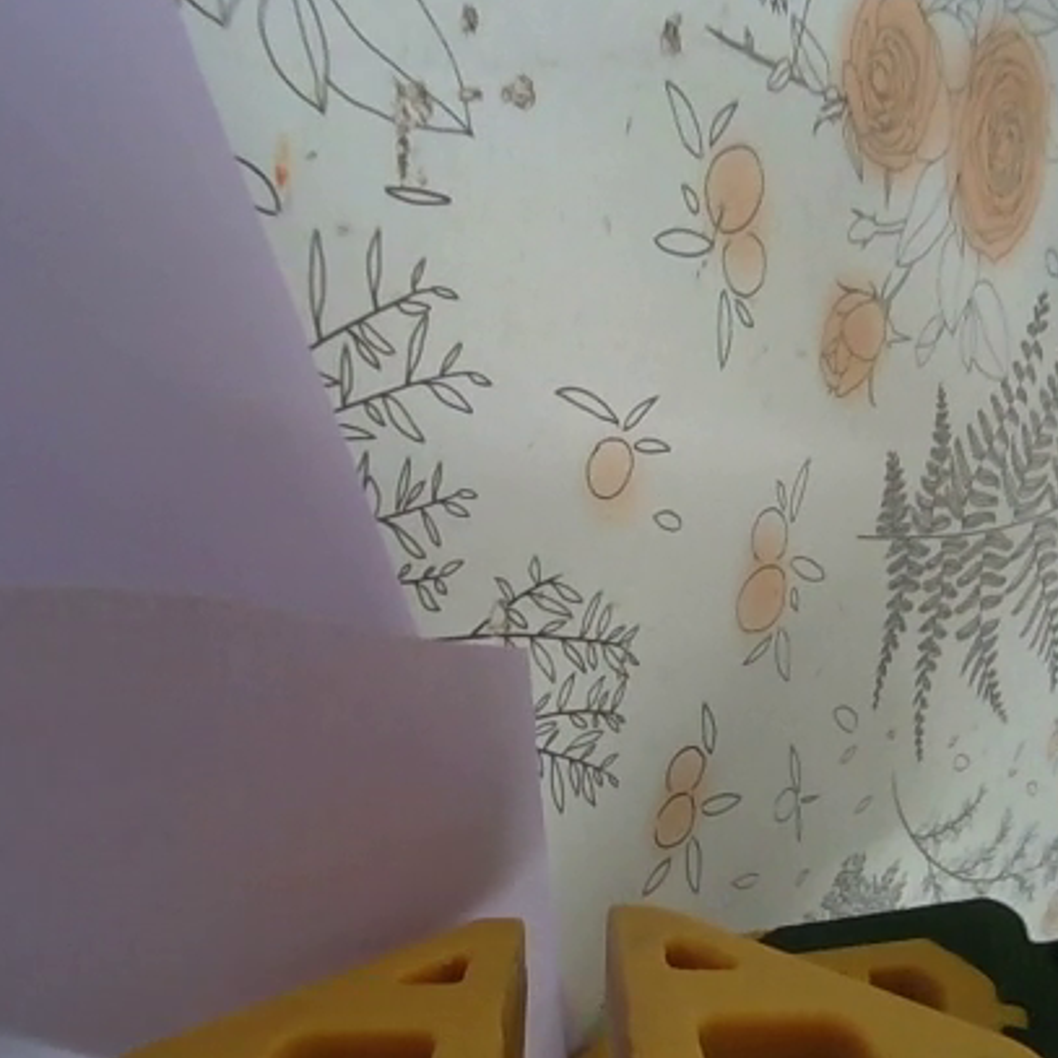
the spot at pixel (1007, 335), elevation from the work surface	0.0 cm
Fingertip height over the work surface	3.3 cm
